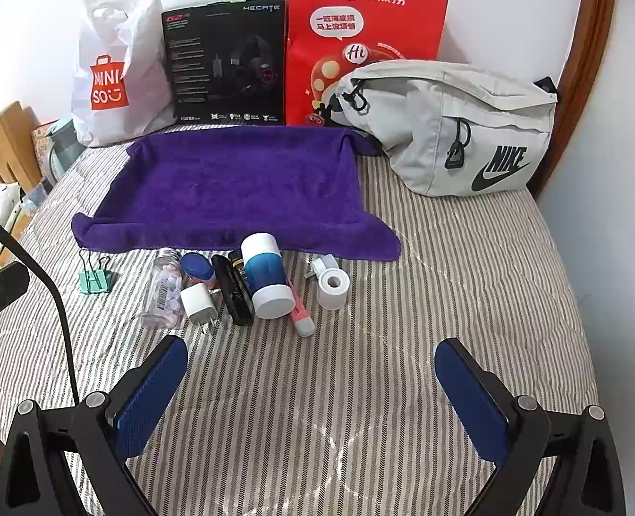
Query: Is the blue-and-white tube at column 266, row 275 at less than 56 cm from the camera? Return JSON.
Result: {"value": true}
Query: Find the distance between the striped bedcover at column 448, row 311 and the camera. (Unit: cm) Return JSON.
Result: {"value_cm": 28.2}
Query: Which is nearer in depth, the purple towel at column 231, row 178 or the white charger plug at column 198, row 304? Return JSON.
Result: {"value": "white charger plug"}
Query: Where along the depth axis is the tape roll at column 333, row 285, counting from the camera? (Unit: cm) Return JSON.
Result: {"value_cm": 27.3}
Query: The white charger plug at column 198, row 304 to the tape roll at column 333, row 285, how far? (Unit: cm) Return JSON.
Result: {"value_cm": 12.7}
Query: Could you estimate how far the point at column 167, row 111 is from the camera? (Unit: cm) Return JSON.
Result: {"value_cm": 44.5}
